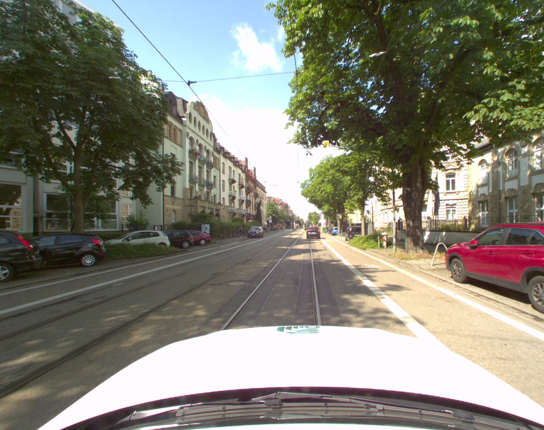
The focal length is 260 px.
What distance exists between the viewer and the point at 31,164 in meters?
14.9

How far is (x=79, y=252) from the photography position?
11664mm

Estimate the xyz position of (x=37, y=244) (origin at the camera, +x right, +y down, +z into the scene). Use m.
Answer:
(-7.89, 0.99, 9.69)

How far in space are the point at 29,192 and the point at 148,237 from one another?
725 centimetres

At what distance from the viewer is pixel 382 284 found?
22.4ft

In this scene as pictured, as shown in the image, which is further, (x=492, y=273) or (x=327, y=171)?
(x=327, y=171)

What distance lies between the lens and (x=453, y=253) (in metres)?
7.07

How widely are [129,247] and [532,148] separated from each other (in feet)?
85.6

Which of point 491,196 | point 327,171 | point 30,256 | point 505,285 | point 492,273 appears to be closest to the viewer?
point 505,285

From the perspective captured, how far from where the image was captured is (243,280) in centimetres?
766

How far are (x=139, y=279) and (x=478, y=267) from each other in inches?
372

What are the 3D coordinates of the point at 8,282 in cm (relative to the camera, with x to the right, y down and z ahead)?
(-782, 202, 856)

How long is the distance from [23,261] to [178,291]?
586cm

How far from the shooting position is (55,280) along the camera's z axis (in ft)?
29.3

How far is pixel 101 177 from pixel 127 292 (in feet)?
34.0

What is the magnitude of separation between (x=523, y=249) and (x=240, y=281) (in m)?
6.67

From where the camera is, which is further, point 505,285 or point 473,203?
point 473,203

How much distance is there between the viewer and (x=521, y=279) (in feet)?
15.6

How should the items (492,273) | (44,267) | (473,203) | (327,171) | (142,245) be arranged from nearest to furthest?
(492,273)
(44,267)
(142,245)
(473,203)
(327,171)

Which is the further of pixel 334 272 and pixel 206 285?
pixel 334 272

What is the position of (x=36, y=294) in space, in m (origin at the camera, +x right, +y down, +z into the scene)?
(-5.75, 1.95, 6.98)

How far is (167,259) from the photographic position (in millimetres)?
13971

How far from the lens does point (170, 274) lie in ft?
29.6
